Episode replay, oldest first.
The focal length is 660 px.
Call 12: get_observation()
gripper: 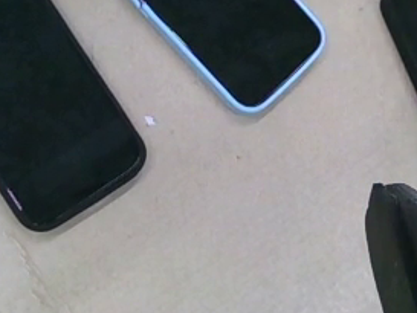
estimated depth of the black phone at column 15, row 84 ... 13.3 inches
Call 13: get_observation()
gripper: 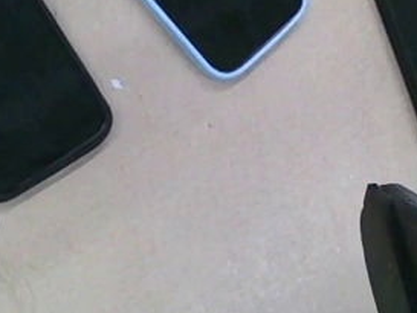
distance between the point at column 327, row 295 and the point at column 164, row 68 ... 6.1 inches
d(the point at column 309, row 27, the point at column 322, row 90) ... 1.5 inches
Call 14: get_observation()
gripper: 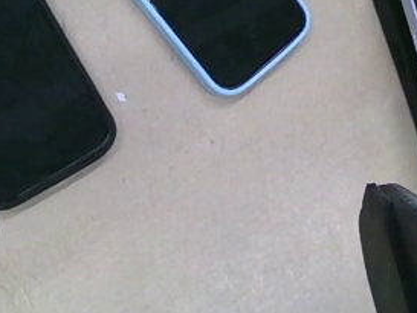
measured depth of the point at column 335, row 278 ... 14.8 inches
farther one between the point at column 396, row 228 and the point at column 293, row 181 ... the point at column 293, row 181
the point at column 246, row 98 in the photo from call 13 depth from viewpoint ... 14.1 inches
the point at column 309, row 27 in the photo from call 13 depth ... 14.6 inches
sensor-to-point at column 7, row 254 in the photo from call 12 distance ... 13.4 inches
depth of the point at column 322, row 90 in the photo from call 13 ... 14.7 inches
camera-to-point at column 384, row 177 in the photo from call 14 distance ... 15.4 inches
